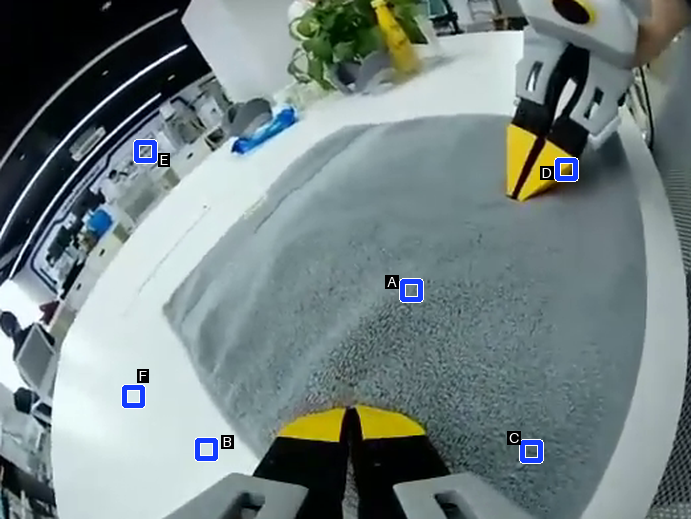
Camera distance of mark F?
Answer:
The depth is 7.9 inches.
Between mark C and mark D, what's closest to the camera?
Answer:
Mark C is closest.
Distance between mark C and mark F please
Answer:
I'd say 12.8 inches.
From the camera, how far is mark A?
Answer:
Looks like 5.8 inches.
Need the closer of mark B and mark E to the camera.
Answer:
That would be mark B.
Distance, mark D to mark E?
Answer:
It comes to 253.2 inches.
